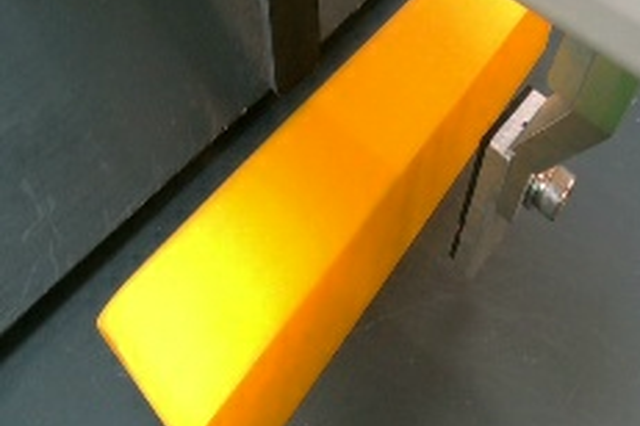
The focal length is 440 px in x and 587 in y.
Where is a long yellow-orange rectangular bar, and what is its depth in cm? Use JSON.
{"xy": [231, 325], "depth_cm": 10.1}
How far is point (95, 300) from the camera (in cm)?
14.8
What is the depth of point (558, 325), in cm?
14.1
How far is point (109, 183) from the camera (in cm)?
15.0
